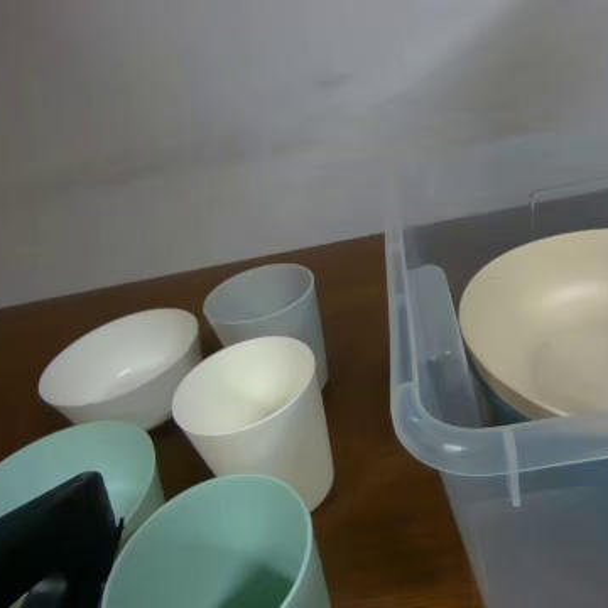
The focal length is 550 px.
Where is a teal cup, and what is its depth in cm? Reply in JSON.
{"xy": [223, 554], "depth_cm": 23.8}
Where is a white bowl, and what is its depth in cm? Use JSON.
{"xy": [112, 379], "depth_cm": 45.0}
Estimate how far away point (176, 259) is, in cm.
66.6
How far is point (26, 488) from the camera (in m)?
0.328
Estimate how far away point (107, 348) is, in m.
0.450
